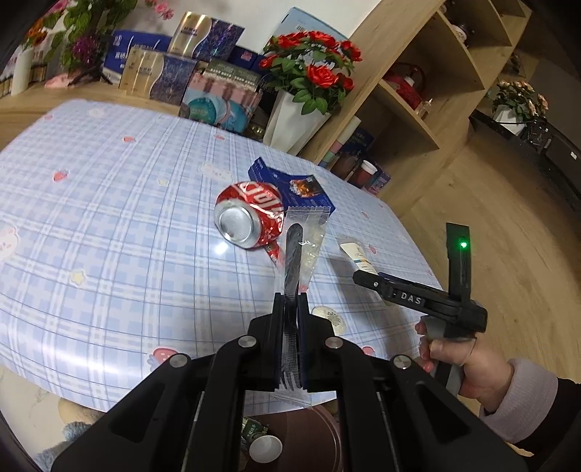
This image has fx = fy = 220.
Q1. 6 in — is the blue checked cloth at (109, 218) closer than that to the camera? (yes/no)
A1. no

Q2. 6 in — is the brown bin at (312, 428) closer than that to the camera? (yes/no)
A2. no

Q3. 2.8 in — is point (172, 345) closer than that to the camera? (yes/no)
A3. no

